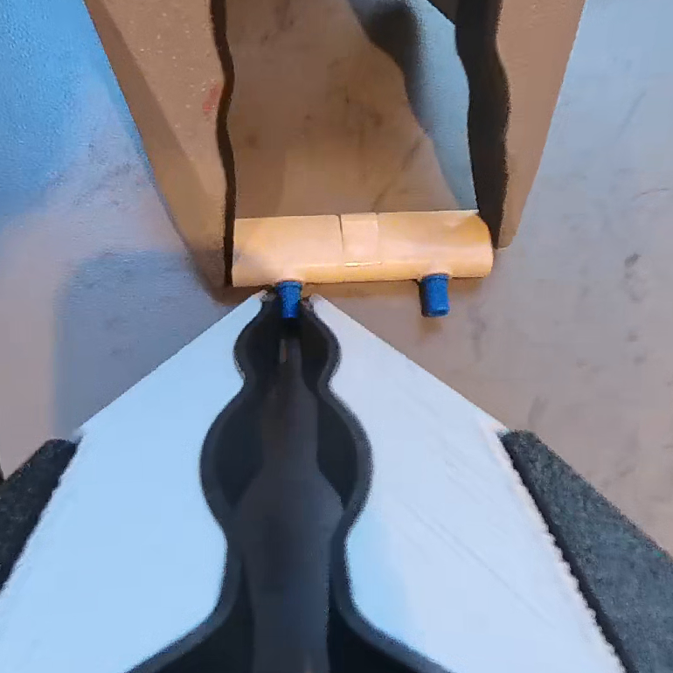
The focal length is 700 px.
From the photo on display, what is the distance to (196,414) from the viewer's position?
99 mm

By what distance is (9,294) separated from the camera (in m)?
0.151

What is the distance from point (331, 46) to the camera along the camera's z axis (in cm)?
17.3

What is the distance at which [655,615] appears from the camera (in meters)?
0.073

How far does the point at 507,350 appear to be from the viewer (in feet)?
0.515

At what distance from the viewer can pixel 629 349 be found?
0.159 m
